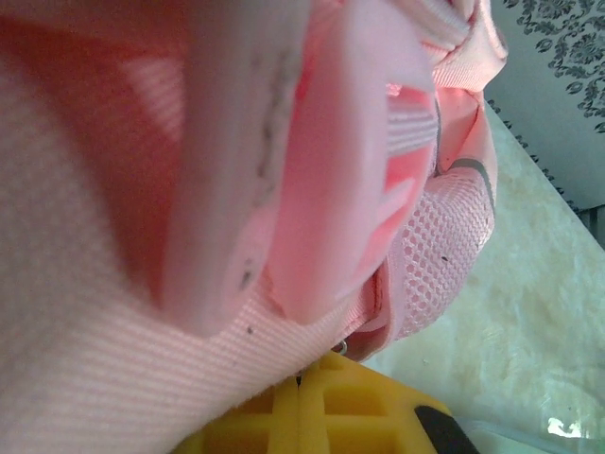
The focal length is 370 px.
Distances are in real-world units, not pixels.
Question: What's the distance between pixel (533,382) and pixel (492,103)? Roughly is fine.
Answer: About 33 centimeters.

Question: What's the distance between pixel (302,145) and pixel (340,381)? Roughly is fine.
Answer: About 5 centimeters.

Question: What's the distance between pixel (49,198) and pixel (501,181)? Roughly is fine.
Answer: About 37 centimeters.

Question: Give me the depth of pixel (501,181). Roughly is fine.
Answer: About 34 centimeters.

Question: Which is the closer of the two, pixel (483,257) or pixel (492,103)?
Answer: Pixel (483,257).

